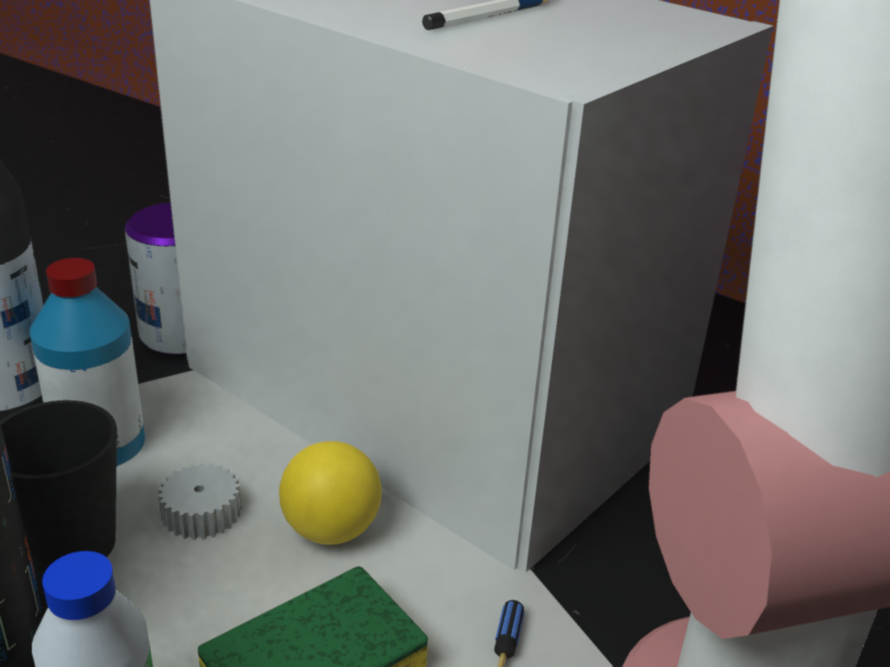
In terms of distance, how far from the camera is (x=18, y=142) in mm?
1223

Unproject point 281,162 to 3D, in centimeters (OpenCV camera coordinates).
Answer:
(-10.5, -11.0, 65.6)

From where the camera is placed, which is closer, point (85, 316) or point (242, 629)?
point (242, 629)

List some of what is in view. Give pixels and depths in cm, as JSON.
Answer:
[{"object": "ball", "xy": [330, 492], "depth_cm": 63.3}, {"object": "bottle", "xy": [88, 351], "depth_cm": 67.2}]

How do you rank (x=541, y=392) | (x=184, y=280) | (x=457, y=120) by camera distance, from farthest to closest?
1. (x=184, y=280)
2. (x=541, y=392)
3. (x=457, y=120)

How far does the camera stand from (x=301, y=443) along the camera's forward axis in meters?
0.76

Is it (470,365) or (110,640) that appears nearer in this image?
(110,640)

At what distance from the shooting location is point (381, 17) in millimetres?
606

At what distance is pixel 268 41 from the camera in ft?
2.03

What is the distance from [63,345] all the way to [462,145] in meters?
0.31

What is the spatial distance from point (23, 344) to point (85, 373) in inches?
2.25

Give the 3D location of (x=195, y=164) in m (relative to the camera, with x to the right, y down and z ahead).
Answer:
(-0.176, -0.119, 0.719)

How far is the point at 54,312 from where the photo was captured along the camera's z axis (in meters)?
0.67

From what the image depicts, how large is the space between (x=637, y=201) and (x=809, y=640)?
252mm

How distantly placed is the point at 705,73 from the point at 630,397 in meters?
0.22

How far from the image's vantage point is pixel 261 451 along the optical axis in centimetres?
75.0

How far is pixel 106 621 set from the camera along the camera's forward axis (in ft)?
1.52

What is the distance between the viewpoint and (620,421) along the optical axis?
2.249 feet
